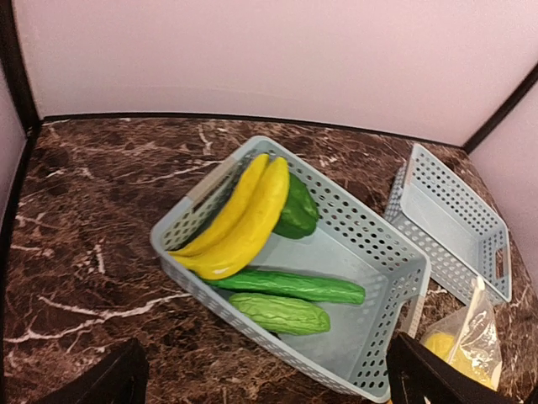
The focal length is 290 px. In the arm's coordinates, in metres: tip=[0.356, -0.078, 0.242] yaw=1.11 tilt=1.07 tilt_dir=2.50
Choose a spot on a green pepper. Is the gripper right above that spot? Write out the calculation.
Green pepper: at (299, 215)
Where the gripper would land: (203, 373)
Offset right in the image: about 0.098 m
Offset up in the image: about 0.183 m
Image right, in the arm's axes = (cos(yaw), sin(yaw)) = (cos(1.11), sin(1.11)) = (0.445, 0.896)
Image up, in the arm's axes = (-sin(yaw), cos(yaw)) = (-0.896, 0.445)
Move = offset right * image right + offset up * image up = 0.098 * (0.445, 0.896) + 0.183 * (-0.896, 0.445) = (-0.120, 0.169) m
New position = tip + move = (0.356, -0.078) + (-0.120, 0.169) = (0.236, 0.091) m
Distance to move = sqrt((-0.120)^2 + 0.169^2) = 0.207 m
Lined up (within 0.02 m)? 0.207 >= 0.02, so no
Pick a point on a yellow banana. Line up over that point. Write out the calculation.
Yellow banana: at (238, 248)
Where the gripper would land: (203, 373)
Offset right in the image: about 0.024 m
Offset up in the image: about 0.128 m
Image right, in the arm's axes = (cos(yaw), sin(yaw)) = (cos(1.11), sin(1.11)) = (0.445, 0.896)
Image up, in the arm's axes = (-sin(yaw), cos(yaw)) = (-0.896, 0.445)
Move = offset right * image right + offset up * image up = 0.024 * (0.445, 0.896) + 0.128 * (-0.896, 0.445) = (-0.104, 0.078) m
New position = tip + move = (0.356, -0.078) + (-0.104, 0.078) = (0.252, 0.000) m
Distance to move = sqrt((-0.104)^2 + 0.078^2) = 0.130 m
Lined up to begin with (within 0.02 m)? 0.130 >= 0.02, so no
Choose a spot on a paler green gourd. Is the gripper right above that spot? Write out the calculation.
Paler green gourd: at (279, 315)
Where the gripper would land: (203, 373)
Offset right in the image: about 0.072 m
Offset up in the image: about 0.062 m
Image right, in the arm's axes = (cos(yaw), sin(yaw)) = (cos(1.11), sin(1.11)) = (0.445, 0.896)
Image up, in the arm's axes = (-sin(yaw), cos(yaw)) = (-0.896, 0.445)
Move = offset right * image right + offset up * image up = 0.072 * (0.445, 0.896) + 0.062 * (-0.896, 0.445) = (-0.024, 0.092) m
New position = tip + move = (0.356, -0.078) + (-0.024, 0.092) = (0.332, 0.014) m
Distance to move = sqrt((-0.024)^2 + 0.092^2) = 0.095 m
Lined up (within 0.02 m)? 0.095 >= 0.02, so no
